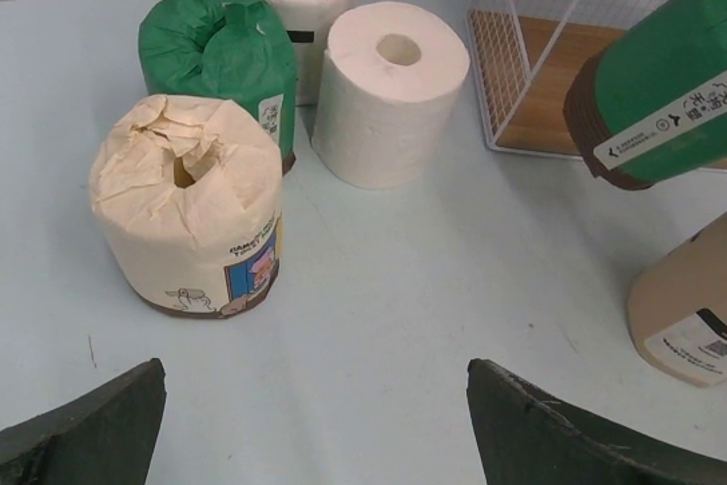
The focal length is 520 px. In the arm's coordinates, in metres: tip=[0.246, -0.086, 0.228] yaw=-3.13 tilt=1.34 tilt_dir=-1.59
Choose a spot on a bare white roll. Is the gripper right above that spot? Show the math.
Bare white roll: at (397, 63)
Going straight down, the gripper lands at: (281, 478)
Offset right in the picture ~ 0.082 m
Offset up in the picture ~ 0.305 m
Picture right, in the arm's axes = (cos(yaw), sin(yaw)) = (cos(-3.13), sin(-3.13)) = (-1.000, -0.012)
Picture up, in the arm's axes = (-sin(yaw), cos(yaw)) = (0.012, -1.000)
Move = offset right * picture right + offset up * picture up = 0.082 * (-1.000, -0.012) + 0.305 * (0.012, -1.000) = (-0.078, -0.306) m
Target = tip + move = (0.246, -0.086) + (-0.078, -0.306) = (0.168, -0.392) m
Distance to move = sqrt((-0.078)**2 + (-0.306)**2) = 0.316 m
Lined up (within 0.02 m)? 0.316 >= 0.02, so no
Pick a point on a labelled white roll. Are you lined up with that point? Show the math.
Labelled white roll: at (308, 8)
Going straight down, the gripper lands at: (281, 478)
Offset right in the picture ~ 0.008 m
Offset up in the picture ~ 0.332 m
Picture right, in the arm's axes = (cos(yaw), sin(yaw)) = (cos(-3.13), sin(-3.13)) = (-1.000, -0.012)
Picture up, in the arm's axes = (-sin(yaw), cos(yaw)) = (0.012, -1.000)
Move = offset right * picture right + offset up * picture up = 0.008 * (-1.000, -0.012) + 0.332 * (0.012, -1.000) = (-0.004, -0.332) m
Target = tip + move = (0.246, -0.086) + (-0.004, -0.332) = (0.242, -0.418) m
Distance to move = sqrt((-0.004)**2 + (-0.332)**2) = 0.332 m
Lined up (within 0.02 m)? 0.332 >= 0.02, so no
